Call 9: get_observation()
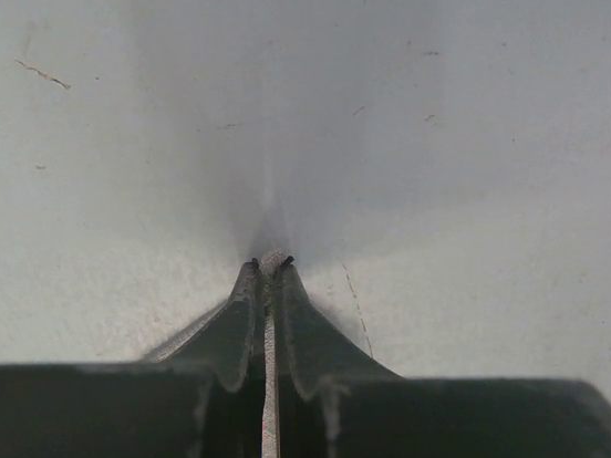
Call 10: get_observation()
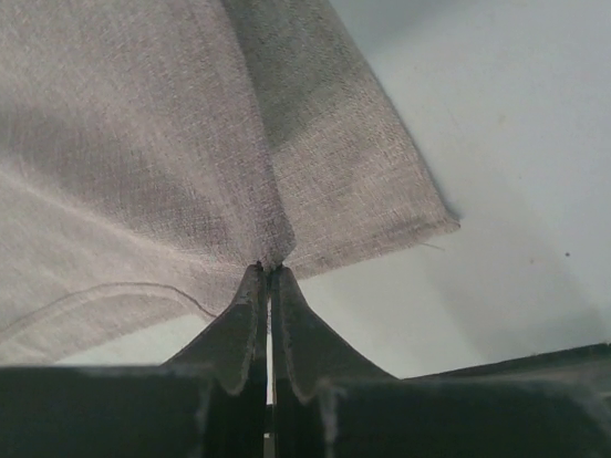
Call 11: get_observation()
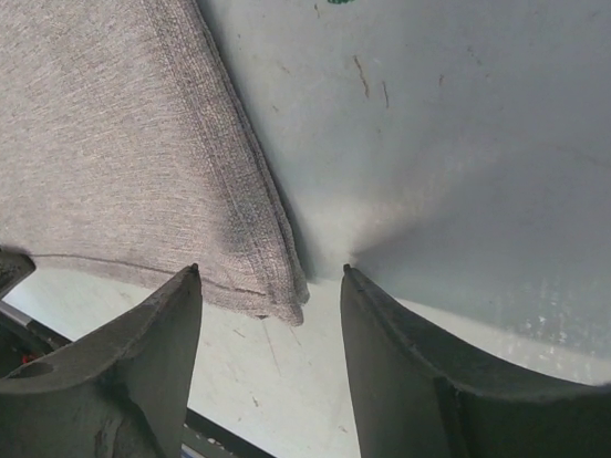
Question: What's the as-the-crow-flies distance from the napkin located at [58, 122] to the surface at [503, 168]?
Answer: Approximately 169 millimetres

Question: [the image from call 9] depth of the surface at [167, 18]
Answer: Approximately 122 millimetres

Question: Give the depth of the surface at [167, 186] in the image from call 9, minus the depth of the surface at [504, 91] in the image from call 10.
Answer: -24 millimetres

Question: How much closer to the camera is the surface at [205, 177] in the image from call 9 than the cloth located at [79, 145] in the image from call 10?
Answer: 88 millimetres

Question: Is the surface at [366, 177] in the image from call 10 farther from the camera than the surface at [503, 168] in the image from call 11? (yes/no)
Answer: Yes

